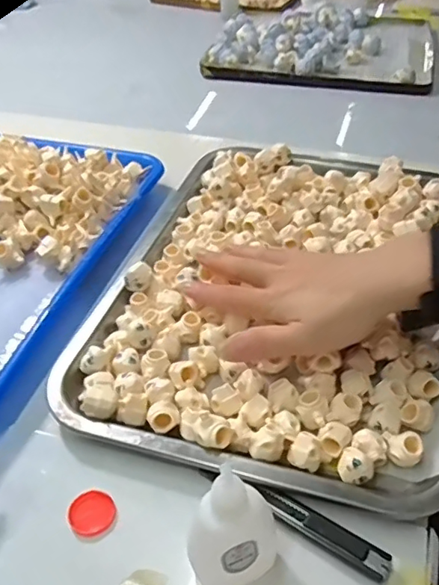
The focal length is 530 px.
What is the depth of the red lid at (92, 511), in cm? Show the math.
Opposite edges: (92, 489), (92, 540)
Real size ≈ 2.9 cm
Apparent size = 540 - 489 = 51 px
Depth = focal length · real size / apparent size = 530 · 2.9 / 51 = 30.1 cm
